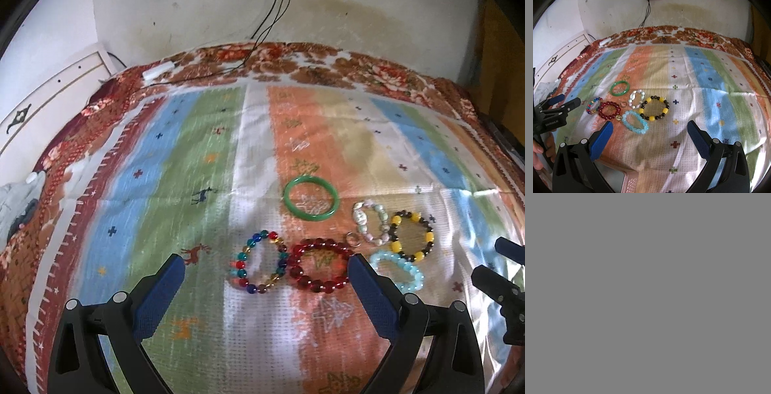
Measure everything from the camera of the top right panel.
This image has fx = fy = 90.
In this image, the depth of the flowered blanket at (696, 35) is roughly 0.598 meters.
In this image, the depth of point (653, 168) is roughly 0.144 meters.
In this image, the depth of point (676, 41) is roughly 0.588 meters.
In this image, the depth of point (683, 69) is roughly 0.347 meters.
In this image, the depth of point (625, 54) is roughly 0.504 meters.
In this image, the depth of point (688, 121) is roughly 0.210 meters.
